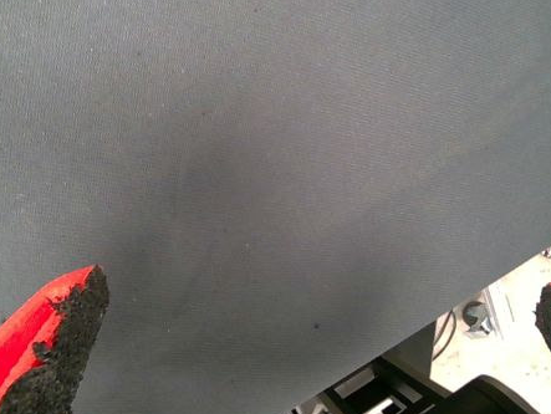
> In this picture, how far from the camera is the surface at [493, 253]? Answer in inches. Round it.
8 inches
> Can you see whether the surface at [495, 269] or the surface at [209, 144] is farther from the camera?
The surface at [495, 269]
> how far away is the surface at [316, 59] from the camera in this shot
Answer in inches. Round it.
6 inches
